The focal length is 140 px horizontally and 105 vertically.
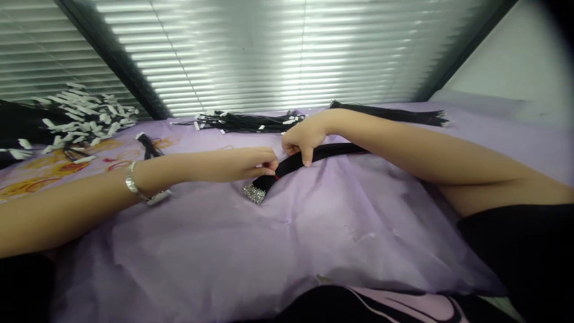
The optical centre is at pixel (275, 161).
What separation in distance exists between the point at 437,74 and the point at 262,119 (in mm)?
684

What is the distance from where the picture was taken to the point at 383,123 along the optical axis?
0.562ft

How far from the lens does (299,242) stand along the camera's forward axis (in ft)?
0.497

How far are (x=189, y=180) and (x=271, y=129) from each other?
291mm

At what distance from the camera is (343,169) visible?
0.233 meters

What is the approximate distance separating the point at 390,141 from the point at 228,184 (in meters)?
0.236

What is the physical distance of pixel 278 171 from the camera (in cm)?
23.1

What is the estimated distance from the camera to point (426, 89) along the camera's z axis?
0.553 meters

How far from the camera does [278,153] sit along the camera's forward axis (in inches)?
12.09

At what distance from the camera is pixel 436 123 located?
37.1cm

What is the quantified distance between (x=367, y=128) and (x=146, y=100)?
676mm

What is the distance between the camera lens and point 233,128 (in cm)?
41.2

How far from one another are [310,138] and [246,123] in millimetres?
278

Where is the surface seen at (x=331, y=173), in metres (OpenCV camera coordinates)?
(0.090, 0.026, 0.229)

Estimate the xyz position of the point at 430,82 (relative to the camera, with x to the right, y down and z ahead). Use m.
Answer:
(0.590, -0.399, 0.537)

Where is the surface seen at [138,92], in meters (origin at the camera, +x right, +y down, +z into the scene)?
(-0.445, -0.297, 0.456)

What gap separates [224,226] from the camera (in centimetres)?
16.6
